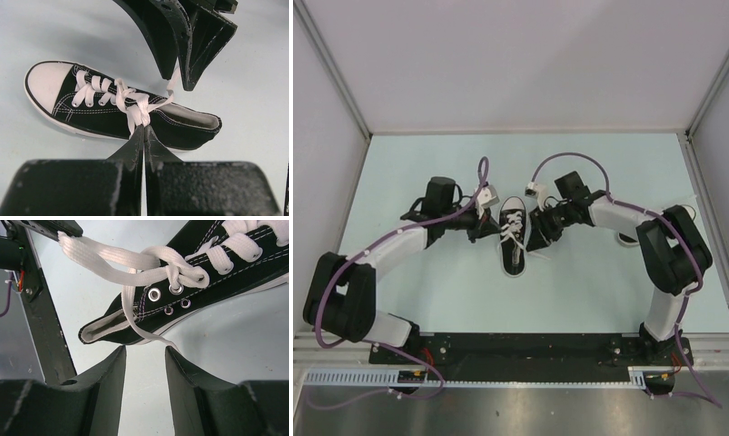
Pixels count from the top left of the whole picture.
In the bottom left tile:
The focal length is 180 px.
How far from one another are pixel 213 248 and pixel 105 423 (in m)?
0.114

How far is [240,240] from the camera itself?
0.331 feet

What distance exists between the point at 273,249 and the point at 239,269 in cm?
2.0

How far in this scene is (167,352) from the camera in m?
0.138

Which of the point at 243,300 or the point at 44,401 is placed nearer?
the point at 44,401

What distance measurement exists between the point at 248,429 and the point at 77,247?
0.325 feet

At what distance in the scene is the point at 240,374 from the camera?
0.532 ft

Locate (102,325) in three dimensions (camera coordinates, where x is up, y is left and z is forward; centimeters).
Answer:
(0.4, 4.4, 17.8)

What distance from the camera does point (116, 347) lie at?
255 mm

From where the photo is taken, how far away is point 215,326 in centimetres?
17.2

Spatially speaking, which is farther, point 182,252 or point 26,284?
point 26,284

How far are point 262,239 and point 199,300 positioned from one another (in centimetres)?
5.8

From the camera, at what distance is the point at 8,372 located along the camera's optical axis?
54.9 centimetres

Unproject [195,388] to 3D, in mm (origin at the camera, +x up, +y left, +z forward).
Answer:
(-21, -18, 63)

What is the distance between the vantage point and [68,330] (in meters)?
0.325

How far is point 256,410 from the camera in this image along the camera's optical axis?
0.032 m

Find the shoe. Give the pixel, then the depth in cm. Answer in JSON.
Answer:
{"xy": [216, 278], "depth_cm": 11.8}

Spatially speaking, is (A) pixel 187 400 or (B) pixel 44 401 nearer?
(B) pixel 44 401
